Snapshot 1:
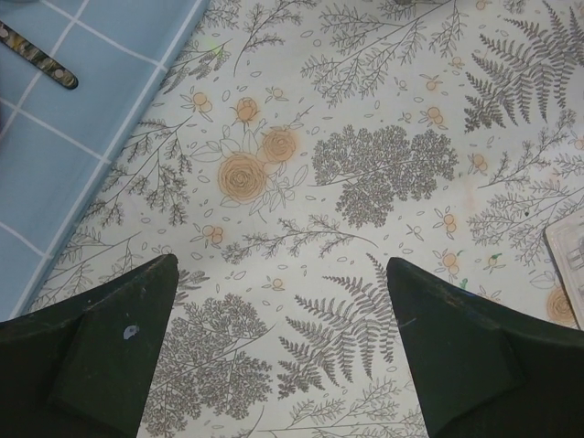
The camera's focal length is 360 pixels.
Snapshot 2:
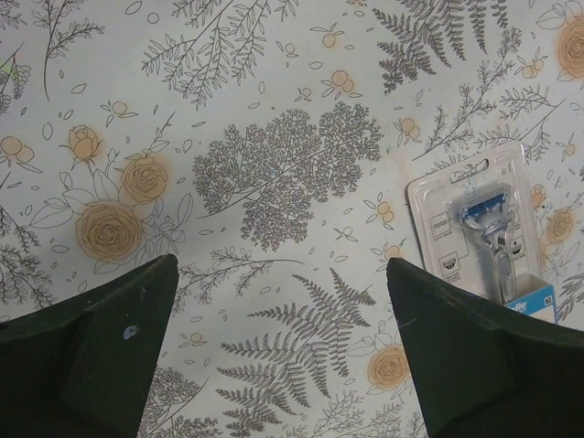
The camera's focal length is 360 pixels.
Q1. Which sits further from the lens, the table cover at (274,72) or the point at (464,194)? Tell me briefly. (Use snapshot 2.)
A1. The point at (464,194), by depth.

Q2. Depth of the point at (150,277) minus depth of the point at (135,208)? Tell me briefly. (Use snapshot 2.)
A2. That's about -10.5 centimetres.

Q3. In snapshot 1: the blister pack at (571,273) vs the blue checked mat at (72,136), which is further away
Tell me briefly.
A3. The more distant is the blister pack.

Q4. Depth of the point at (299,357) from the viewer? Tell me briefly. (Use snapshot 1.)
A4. About 30.5 centimetres from the camera.

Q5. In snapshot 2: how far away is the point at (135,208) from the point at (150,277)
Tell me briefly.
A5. Roughly 12.0 centimetres in a straight line.

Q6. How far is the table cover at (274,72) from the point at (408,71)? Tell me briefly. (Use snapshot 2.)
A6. Roughly 9.4 centimetres.

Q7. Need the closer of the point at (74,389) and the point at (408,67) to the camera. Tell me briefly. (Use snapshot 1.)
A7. The point at (74,389), it seems.

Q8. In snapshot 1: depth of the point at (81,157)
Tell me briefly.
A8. About 26.5 centimetres from the camera.

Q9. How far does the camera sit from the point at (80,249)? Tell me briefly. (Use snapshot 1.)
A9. Estimated at 27.8 centimetres.

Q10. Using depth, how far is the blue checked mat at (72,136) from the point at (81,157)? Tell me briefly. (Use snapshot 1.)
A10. Straight line: 1.9 centimetres.

